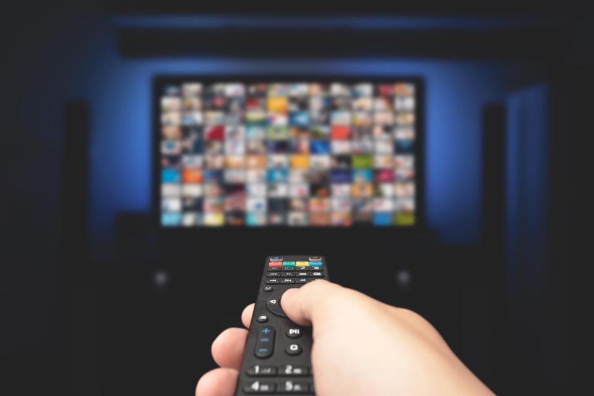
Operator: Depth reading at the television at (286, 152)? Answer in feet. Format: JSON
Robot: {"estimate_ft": 6.2}
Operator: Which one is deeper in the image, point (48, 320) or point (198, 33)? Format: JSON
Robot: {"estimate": "point (198, 33)"}
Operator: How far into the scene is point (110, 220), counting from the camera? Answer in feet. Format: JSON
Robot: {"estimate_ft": 6.7}
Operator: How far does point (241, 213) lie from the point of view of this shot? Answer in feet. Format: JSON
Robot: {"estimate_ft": 6.2}
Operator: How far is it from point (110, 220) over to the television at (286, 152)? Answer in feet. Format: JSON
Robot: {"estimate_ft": 3.1}
